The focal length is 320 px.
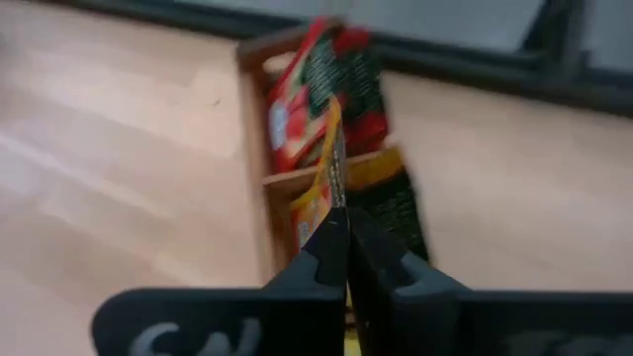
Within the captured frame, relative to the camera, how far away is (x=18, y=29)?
351mm

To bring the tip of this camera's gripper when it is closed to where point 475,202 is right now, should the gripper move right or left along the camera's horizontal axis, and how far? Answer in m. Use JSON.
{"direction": "right", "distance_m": 0.088}

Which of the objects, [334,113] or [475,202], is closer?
[334,113]

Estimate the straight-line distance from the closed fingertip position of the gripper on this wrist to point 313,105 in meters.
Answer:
0.079

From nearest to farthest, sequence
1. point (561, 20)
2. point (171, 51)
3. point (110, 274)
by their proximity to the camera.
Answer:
point (561, 20) < point (110, 274) < point (171, 51)

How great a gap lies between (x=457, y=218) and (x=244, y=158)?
15.2 centimetres

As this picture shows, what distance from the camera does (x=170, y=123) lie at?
0.267 metres

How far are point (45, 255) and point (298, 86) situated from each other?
9.68 inches

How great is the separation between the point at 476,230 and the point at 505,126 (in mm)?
72

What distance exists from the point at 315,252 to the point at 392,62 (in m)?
0.191

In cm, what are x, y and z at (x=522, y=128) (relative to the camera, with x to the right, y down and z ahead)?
(13.3, -3.2, 20.4)

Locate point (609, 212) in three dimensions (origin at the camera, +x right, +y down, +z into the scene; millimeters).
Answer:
(167, 20, 180)

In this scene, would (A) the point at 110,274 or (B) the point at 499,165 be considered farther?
(A) the point at 110,274

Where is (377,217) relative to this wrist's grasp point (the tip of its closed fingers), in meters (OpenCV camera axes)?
(0.017, -0.001, 0.031)

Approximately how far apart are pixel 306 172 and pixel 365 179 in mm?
37

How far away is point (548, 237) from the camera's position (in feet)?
0.600

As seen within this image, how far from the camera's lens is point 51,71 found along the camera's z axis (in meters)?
0.319

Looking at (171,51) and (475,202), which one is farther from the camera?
(171,51)

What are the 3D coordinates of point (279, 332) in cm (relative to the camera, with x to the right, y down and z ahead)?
(-0.4, 1.7, 3.5)

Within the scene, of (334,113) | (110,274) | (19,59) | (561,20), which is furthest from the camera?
(19,59)

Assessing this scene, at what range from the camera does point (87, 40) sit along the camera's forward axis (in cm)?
32.2

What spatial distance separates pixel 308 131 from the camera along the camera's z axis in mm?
167

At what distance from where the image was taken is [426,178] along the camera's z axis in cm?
20.9

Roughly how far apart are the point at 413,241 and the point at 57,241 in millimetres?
276

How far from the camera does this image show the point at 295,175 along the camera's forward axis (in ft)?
0.567

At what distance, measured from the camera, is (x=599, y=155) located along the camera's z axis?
0.189 metres

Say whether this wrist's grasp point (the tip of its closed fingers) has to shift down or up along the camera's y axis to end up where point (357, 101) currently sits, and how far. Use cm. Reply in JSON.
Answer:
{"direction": "up", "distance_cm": 5.5}
